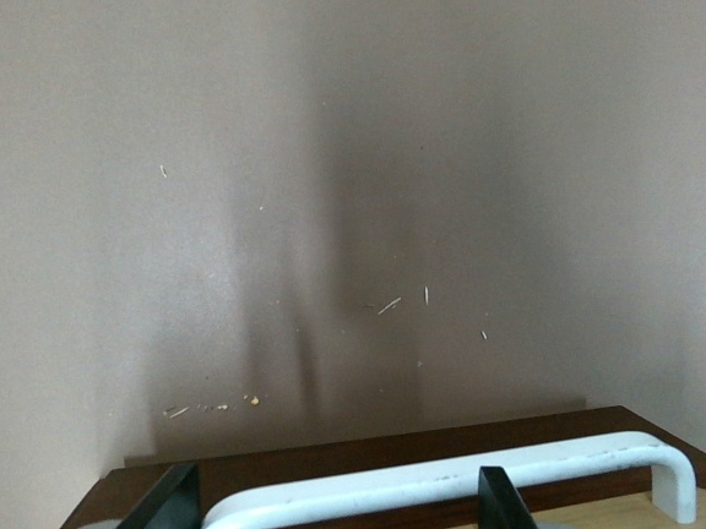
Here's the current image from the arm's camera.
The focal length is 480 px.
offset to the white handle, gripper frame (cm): 0.5 left, 0.4 down and 0.7 back
